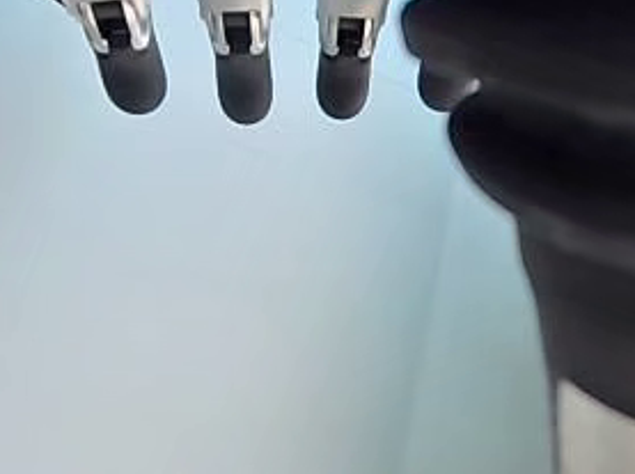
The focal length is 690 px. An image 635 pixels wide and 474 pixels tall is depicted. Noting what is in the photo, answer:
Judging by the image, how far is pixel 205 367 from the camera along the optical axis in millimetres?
1431

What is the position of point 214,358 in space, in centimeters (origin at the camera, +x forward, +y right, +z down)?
(143.8, -19.9, 23.2)

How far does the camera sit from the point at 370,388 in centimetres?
158.9

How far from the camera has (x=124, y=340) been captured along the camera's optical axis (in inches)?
53.82

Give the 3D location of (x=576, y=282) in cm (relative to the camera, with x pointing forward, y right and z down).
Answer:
(7.3, 2.7, 0.5)

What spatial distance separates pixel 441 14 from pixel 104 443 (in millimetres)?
1390

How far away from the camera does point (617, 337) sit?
7.4 cm

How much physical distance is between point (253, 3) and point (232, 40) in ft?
0.04

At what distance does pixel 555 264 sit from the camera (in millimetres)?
73

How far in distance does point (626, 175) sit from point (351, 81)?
13.7 cm

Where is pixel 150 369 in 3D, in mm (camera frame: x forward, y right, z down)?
(1386, -310, 242)

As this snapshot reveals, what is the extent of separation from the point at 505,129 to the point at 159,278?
54.13 inches

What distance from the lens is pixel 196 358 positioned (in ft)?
4.67

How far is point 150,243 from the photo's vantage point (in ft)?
4.58

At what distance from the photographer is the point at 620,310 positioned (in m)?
0.07

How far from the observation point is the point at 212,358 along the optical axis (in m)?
1.44
